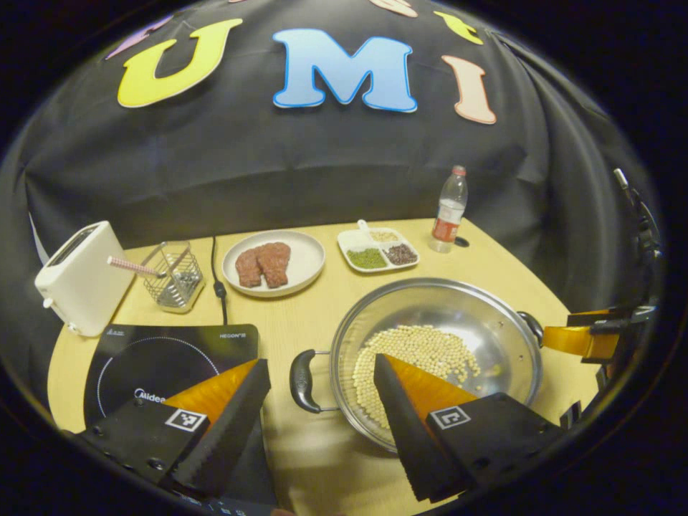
[request] Let me know whether the spot at pixel column 214, row 249 is farther from the camera than 20 cm.
[reply] yes
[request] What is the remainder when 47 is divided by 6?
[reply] The remainder is 5.
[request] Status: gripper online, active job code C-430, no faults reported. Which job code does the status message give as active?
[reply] The active job code is C-430.
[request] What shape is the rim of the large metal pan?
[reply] Round
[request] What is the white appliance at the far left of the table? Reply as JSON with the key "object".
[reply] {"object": "toaster"}
[request] Relative to the camera, is the black induction cooktop seen at column 165, row 355 farther off than the divided dish seen at column 380, row 250?
[reply] no
[request] From the camera, how far is the spot at pixel column 377, row 264?
[reply] 46.1 cm
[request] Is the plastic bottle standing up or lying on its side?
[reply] Standing upright
